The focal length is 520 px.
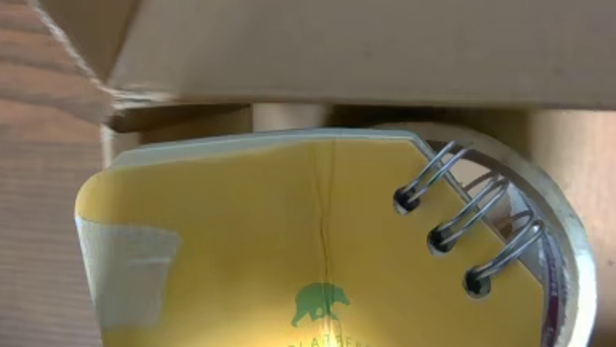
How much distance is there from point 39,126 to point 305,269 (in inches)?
6.82

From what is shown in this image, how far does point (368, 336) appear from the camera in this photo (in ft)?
0.286

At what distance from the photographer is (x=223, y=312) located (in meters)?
0.084

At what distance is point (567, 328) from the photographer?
0.125 meters

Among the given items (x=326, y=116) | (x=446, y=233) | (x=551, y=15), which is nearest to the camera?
(x=446, y=233)

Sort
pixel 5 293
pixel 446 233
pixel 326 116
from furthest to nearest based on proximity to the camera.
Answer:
pixel 5 293 → pixel 326 116 → pixel 446 233

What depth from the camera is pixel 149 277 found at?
0.081 m

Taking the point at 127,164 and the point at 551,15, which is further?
the point at 551,15

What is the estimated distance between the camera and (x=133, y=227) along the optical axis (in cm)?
8.1

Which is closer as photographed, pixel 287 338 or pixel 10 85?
pixel 287 338

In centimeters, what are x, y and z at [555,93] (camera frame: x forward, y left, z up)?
(9.5, -4.6, 1.5)

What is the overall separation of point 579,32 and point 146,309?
0.310 feet

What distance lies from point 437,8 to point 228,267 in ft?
0.221

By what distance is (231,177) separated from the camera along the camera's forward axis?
0.084m

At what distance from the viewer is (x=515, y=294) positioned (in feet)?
0.246

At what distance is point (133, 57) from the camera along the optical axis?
109 millimetres

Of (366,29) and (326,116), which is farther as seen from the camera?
(326,116)

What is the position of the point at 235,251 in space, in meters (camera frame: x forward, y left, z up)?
(0.084, 0.012, -0.013)

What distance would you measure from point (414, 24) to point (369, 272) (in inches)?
2.04

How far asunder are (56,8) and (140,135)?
29 millimetres

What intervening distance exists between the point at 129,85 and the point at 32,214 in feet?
0.489

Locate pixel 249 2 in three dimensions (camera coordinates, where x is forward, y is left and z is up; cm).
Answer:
(11.4, 1.2, 3.7)

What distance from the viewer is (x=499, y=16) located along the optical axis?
105 millimetres
